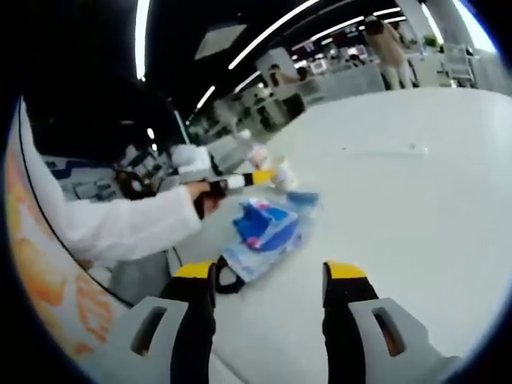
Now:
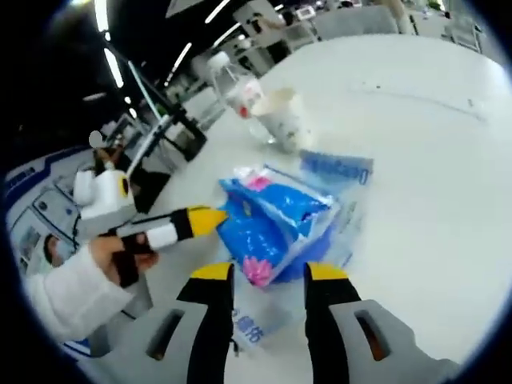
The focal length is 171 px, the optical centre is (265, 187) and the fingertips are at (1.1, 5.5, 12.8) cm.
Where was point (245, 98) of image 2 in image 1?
[258, 159]
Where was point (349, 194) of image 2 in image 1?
[305, 213]
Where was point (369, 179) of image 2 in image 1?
[316, 205]
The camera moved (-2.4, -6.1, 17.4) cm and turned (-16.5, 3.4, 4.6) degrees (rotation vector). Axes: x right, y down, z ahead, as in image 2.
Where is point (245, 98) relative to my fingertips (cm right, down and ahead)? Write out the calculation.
Match in image 1: (258, 159)
Lens distortion: small
With the camera's turn undone = (258, 159) rotated by (16.5, -3.4, -4.6) degrees = (242, 105)
Parallax in y = 105 − 98 = 7 px, too small to triangulate
Depth ≈ 22.2 cm
Right of the camera ≈ -2.9 cm
Down from the camera ≈ -12.8 cm
From the fingertips = (right, down, depth) − fingertips = (-2.9, -12.8, 22.2) − (1.1, 5.5, 12.8) = (-4.0, -18.3, 9.4) cm
Between the fingers? no
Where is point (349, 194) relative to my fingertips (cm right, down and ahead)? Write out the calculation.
Match in image 1: (305, 213)
Lens distortion: too large to triangulate
Depth ≈ 15.2 cm
Right of the camera ≈ 8.2 cm
Down from the camera ≈ 0.7 cm
From the fingertips = (right, down, depth) − fingertips = (8.2, 0.7, 15.2) − (1.1, 5.5, 12.8) = (7.1, -4.8, 2.4) cm
Between the fingers? no
